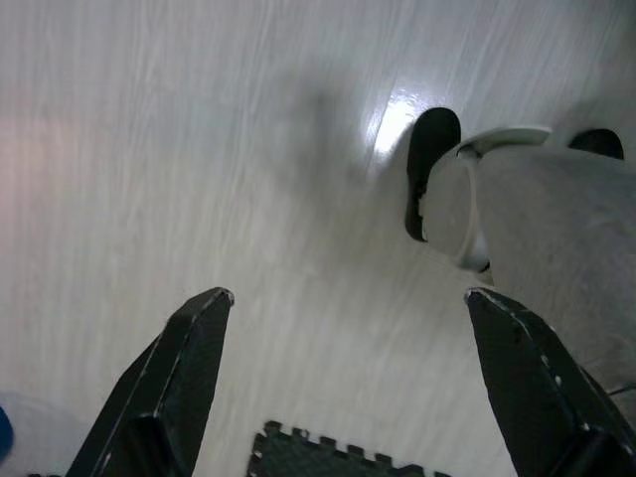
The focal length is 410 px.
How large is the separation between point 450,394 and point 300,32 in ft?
1.98

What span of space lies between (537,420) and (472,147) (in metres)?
0.35

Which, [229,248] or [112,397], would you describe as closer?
[112,397]

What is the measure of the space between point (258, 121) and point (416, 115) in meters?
0.22

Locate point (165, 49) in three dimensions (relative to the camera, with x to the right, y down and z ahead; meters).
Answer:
(-0.213, -0.257, 0.554)

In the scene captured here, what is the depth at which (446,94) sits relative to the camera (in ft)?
1.78

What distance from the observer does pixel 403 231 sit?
60.6 cm

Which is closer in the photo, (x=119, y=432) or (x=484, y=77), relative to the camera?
(x=119, y=432)

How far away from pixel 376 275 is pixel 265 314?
0.19 metres

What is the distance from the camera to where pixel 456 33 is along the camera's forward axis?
0.52 metres

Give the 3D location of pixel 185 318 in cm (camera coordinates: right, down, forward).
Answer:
(-2.9, 1.8, 8.8)

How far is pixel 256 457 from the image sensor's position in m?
0.73

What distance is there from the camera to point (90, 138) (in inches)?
23.43

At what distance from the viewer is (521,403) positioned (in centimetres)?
8.4

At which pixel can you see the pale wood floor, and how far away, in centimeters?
[199, 148], 59.0 centimeters

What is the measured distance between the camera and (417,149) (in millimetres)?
556

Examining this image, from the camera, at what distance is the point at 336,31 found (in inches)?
21.00
